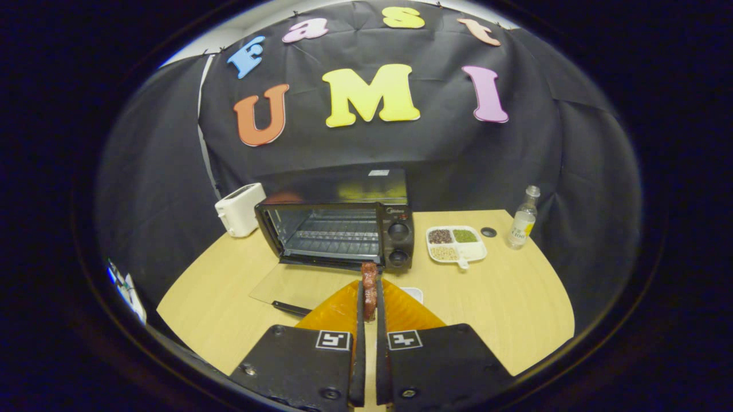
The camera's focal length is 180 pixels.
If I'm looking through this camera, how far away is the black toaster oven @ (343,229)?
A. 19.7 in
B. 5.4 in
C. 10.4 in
A
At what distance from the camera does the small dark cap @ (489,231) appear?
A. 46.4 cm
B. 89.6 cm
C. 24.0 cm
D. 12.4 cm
A
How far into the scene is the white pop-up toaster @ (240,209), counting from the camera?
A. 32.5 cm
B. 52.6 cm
B
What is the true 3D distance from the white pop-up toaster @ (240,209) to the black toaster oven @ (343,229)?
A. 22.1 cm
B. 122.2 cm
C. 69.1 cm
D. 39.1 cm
D
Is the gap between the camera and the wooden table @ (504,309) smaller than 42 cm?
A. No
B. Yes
B
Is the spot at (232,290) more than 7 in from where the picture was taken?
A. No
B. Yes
B
